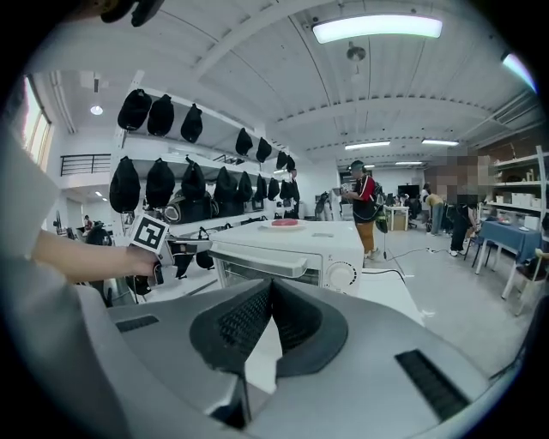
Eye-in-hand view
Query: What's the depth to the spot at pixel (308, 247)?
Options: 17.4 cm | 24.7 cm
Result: 24.7 cm
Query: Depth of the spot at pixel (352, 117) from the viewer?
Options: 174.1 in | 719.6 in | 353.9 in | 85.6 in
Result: 85.6 in
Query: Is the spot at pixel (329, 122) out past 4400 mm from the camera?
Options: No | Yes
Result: No
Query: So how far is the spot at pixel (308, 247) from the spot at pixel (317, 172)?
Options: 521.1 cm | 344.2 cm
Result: 521.1 cm
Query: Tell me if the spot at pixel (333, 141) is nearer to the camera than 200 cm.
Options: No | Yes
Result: No
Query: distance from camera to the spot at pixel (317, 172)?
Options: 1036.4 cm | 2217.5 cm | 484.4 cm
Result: 484.4 cm
